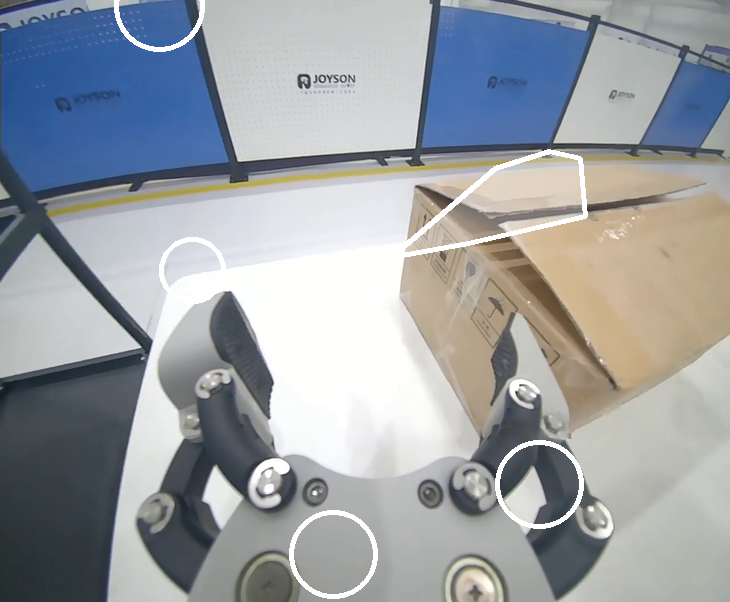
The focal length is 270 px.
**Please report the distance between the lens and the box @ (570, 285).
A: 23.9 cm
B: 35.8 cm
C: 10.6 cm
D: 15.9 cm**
D

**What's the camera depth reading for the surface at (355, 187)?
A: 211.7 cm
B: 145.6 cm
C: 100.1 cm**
A

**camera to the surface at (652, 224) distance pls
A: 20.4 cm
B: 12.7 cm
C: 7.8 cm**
A

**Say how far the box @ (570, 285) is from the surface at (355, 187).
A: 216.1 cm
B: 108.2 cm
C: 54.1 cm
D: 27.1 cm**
A

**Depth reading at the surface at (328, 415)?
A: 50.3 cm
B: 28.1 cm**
B

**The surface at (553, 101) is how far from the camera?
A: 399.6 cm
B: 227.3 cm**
B

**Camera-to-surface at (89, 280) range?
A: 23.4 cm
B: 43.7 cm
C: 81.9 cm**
B

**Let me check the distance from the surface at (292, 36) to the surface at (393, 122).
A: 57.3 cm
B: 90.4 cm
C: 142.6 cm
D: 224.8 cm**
B

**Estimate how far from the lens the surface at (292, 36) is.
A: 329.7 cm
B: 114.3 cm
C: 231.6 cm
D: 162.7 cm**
D

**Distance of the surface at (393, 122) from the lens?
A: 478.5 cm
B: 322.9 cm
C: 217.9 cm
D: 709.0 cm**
C

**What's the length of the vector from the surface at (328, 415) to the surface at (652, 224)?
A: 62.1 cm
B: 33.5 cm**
B

